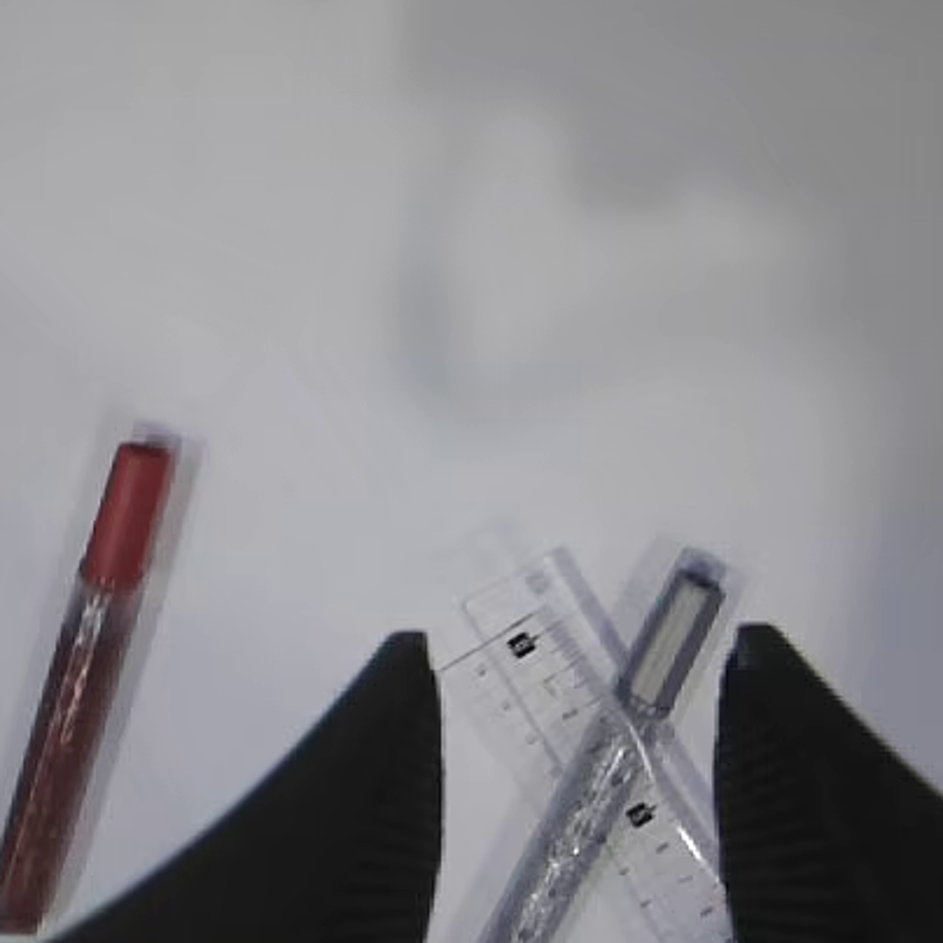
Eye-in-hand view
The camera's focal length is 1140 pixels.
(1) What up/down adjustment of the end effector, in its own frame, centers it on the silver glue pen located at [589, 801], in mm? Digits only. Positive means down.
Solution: 113
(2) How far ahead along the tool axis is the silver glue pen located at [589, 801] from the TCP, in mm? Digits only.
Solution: 101
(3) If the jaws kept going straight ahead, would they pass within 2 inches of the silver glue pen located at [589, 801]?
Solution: No
